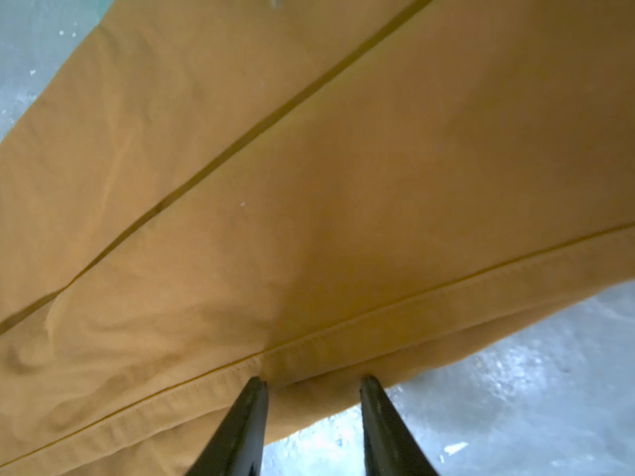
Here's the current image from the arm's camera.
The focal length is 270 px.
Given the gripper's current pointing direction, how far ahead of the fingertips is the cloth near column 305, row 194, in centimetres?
3.8cm forward.
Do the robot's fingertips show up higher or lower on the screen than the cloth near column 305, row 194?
Lower.
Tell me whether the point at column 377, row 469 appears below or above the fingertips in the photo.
Below.
